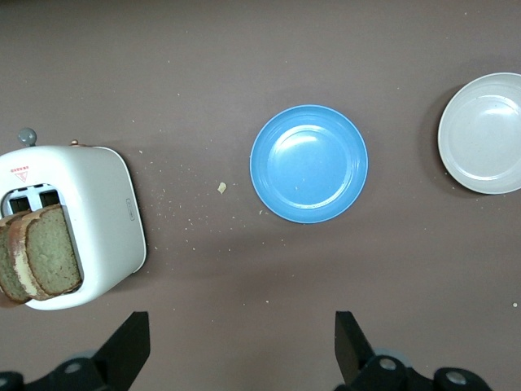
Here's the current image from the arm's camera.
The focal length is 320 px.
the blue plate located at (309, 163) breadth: 7.9 inches
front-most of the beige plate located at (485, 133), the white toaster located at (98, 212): the white toaster
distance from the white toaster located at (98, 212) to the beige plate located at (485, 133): 24.2 inches
